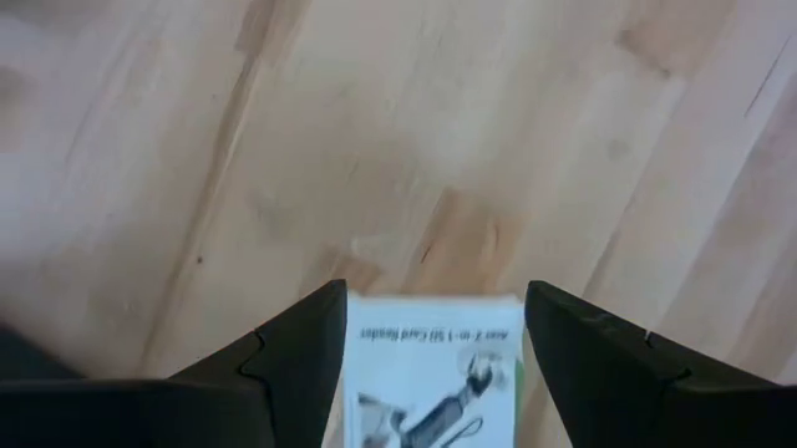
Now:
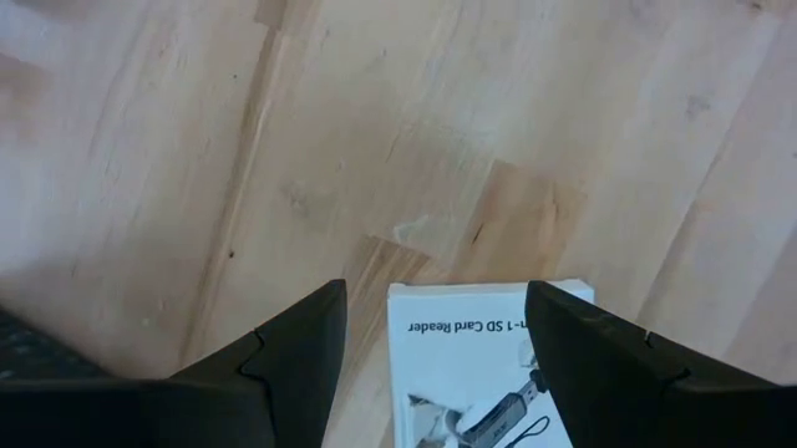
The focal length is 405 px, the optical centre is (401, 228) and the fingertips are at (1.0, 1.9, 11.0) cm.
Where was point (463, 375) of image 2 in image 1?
[408, 378]
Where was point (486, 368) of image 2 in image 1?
[428, 373]
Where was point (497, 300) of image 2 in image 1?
[442, 312]
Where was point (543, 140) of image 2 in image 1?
[488, 170]
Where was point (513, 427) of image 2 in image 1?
[450, 428]
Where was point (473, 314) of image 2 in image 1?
[420, 324]
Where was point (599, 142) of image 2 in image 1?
[536, 175]
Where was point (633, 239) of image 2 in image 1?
[562, 261]
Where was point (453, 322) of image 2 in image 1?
[401, 331]
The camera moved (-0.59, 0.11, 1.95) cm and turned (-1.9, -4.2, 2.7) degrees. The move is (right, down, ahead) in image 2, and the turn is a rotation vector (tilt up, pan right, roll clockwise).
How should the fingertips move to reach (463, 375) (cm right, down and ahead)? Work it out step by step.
In image 1: (408, 378)
Lens distortion: small
Corrected for the turn = (408, 378) rotated by (1.9, 4.2, -2.7) degrees = (444, 362)
Disparity in x = 444 − 463 = -19 px
Pixels from centre = 444 − 401 = 43 px
Depth = (focal length × move right − pixels from centre × move ahead) / disparity = (405 × (-0.59) − 43 × 1.95) / (-19) = (-238.95 − 83.85) / (-19) = -322.8 / (-19) = 17.0 cm
Right of the camera = (x − centre x) × depth / focal length = (463 − 401) × 17.0 / 405 = 2.6 cm
Down from the camera = (y − centre y) × depth / focal length = (375 − 228) × 17.0 / 405 = 6.2 cm
From the fingertips = (right, down, depth) − fingertips = (2.6, 6.2, 17.0) − (1.0, 1.9, 11.0) = (1.6, 4.3, 6.0) cm
Would closing now pinch that exact spot? no
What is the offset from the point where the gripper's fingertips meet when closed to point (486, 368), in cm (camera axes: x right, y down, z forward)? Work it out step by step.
In image 1: (428, 373)
Lens distortion: small
Corrected for the turn = (428, 373) rotated by (1.9, 4.2, -2.7) degrees = (464, 357)
Disparity in x = 464 − 486 = -22 px
Pixels from centre = 464 − 401 = 63 px
Depth = (focal length × move right − pixels from centre × move ahead) / disparity = (405 × (-0.59) − 63 × 1.95) / (-22) = (-238.95 − 122.85) / (-22) = -361.8 / (-22) = 16.4 cm
Right of the camera = (x − centre x) × depth / focal length = (486 − 401) × 16.4 / 405 = 3.4 cm
Down from the camera = (y − centre y) × depth / focal length = (368 − 228) × 16.4 / 405 = 5.7 cm
From the fingertips = (right, down, depth) − fingertips = (3.4, 5.7, 16.4) − (1.0, 1.9, 11.0) = (2.4, 3.8, 5.4) cm
Would closing now pinch that exact spot? no
